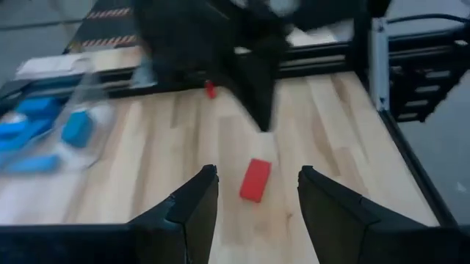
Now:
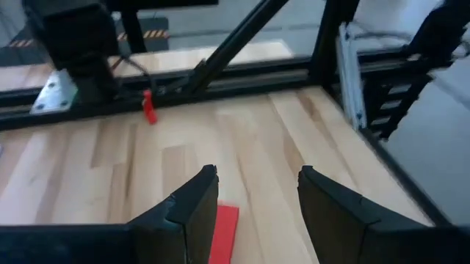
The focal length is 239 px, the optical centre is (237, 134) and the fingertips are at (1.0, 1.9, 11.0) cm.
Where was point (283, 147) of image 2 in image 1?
[312, 124]
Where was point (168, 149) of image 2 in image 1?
[223, 120]
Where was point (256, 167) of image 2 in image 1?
[287, 138]
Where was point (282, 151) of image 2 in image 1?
[310, 128]
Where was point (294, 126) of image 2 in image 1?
[324, 107]
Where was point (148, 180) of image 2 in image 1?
[209, 141]
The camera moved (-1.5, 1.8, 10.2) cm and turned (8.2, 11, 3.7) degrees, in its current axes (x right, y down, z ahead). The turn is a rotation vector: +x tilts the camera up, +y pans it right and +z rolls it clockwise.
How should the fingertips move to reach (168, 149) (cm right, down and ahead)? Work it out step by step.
Same point in image 1: (223, 120)
Lens distortion: small
With the camera's turn undone = (223, 120) rotated by (-8.2, -11, -3.7) degrees = (176, 157)
Disparity in x = 176 − 168 = 8 px, too small to triangulate
Estimated depth ≈ 31.4 cm
Right of the camera = (x − centre x) × depth ÷ focal length = (168 − 237) × 31.4 ÷ 239 = -9.1 cm
Down from the camera = (y − centre y) × depth ÷ focal length = (149 − 134) × 31.4 ÷ 239 = 2.0 cm
From the fingertips = (right, down, depth) − fingertips = (-9.1, 2.0, 31.4) − (1.0, 1.9, 11.0) = (-10.1, 0.1, 20.4) cm
Between the fingers? no
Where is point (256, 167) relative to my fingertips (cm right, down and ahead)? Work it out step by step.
Same point in image 1: (287, 138)
Lens distortion: small
With the camera's turn undone = (287, 138) rotated by (-8.2, -11, -3.7) degrees = (242, 170)
Disparity in x = 242 − 256 = -14 px
Pixels from centre = 242 − 237 = 5 px
Depth = (focal length × move right − pixels from centre × move ahead) ÷ disparity = (239 × (-1.5) − 5 × 10.2) ÷ (-14) = (-358.5 − 51) ÷ (-14) = -409.5 ÷ (-14) = 29.2 cm
Right of the camera = (x − centre x) × depth ÷ focal length = (256 − 237) × 29.2 ÷ 239 = 2.3 cm
Down from the camera = (y − centre y) × depth ÷ focal length = (167 − 134) × 29.2 ÷ 239 = 4.0 cm
From the fingertips = (right, down, depth) − fingertips = (2.3, 4.0, 29.2) − (1.0, 1.9, 11.0) = (1.3, 2.1, 18.2) cm
Between the fingers? no
